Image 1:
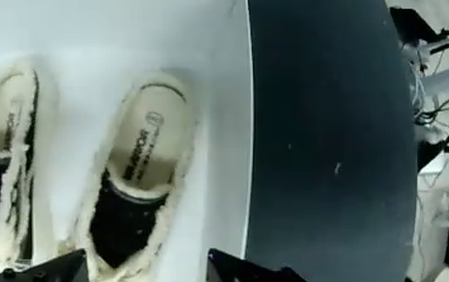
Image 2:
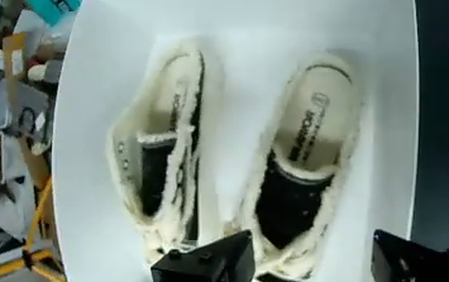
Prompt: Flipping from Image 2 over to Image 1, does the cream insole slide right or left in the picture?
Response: Left

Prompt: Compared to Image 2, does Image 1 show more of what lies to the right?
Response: Yes

